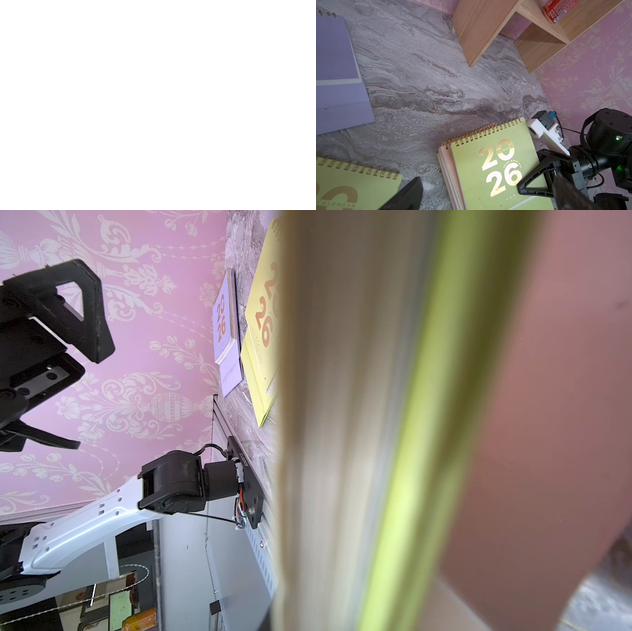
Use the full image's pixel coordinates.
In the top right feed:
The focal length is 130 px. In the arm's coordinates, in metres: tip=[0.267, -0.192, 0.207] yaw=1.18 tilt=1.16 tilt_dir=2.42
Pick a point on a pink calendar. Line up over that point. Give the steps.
Pink calendar: pixel (447, 168)
Spot straight below the gripper: (420, 193)
Offset right in the picture ≈ 0.027 m
Offset up in the picture ≈ 0.034 m
Picture right, in the arm's axes = (cos(yaw), sin(yaw)) = (cos(1.18), sin(1.18)) = (0.381, 0.925)
Picture up, in the arm's axes = (-sin(yaw), cos(yaw)) = (-0.925, 0.381)
Move = offset right · picture right + offset up · picture up = 0.027 · (0.381, 0.925) + 0.034 · (-0.925, 0.381) = (-0.021, 0.038) m
Target = tip + move = (0.267, -0.192) + (-0.021, 0.038) = (0.246, -0.154) m
Length of the move = √((-0.021)² + 0.038²) = 0.043 m
Lined up before moving (within 0.02 m)? 0.043 ≥ 0.02, so no
